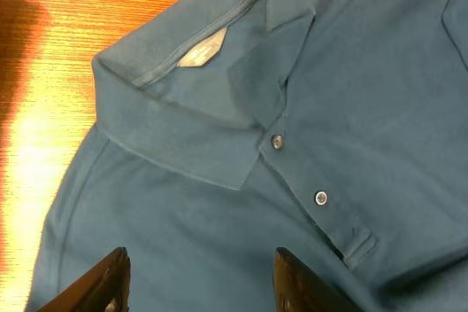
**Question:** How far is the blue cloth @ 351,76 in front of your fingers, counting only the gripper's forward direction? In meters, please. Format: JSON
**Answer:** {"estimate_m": 0.19}

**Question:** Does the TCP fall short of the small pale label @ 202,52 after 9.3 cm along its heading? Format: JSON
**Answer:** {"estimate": true}

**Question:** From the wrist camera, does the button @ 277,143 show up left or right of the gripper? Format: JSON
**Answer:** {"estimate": "right"}

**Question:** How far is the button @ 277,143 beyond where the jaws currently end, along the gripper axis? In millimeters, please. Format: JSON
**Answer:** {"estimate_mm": 152}

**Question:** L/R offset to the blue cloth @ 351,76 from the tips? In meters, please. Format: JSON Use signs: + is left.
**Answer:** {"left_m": -0.13}

